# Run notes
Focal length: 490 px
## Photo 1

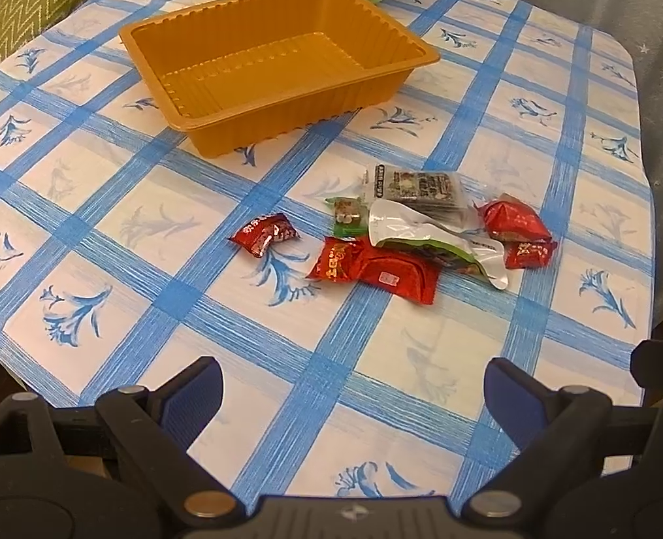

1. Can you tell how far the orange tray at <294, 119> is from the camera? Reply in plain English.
43.5 centimetres from the camera.
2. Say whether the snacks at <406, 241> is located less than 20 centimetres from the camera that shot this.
no
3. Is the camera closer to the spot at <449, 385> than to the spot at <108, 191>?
yes
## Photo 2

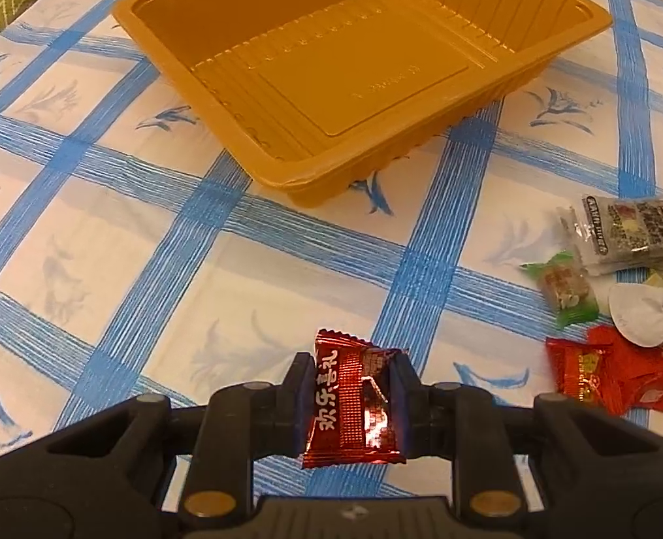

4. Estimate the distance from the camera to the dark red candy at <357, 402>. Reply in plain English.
It's roughly 14.0 centimetres from the lens.
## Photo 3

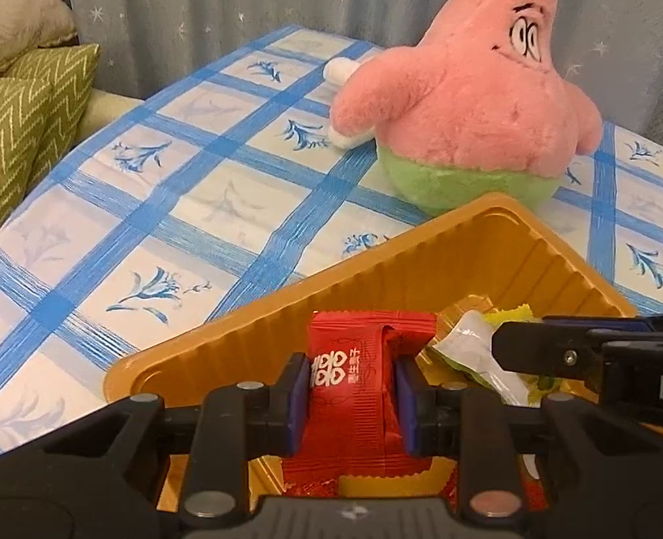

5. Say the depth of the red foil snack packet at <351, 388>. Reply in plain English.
Roughly 14.2 centimetres.
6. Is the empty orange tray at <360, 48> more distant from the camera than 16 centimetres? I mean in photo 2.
yes
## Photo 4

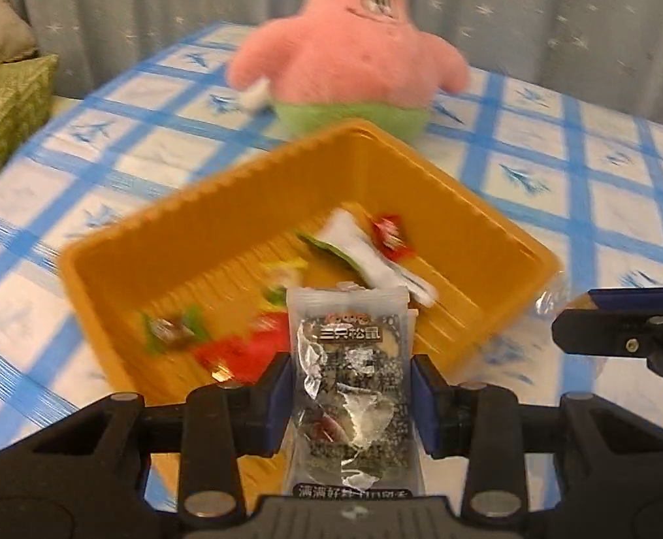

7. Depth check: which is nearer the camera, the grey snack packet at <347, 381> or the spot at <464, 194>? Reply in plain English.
That would be the grey snack packet at <347, 381>.
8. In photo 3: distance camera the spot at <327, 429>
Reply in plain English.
I'd say 13.9 centimetres.
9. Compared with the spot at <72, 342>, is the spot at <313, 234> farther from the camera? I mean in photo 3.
yes
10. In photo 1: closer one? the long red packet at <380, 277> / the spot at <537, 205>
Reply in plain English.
The closer one is the long red packet at <380, 277>.
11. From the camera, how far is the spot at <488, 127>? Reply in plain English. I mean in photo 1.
It's about 48.4 centimetres away.
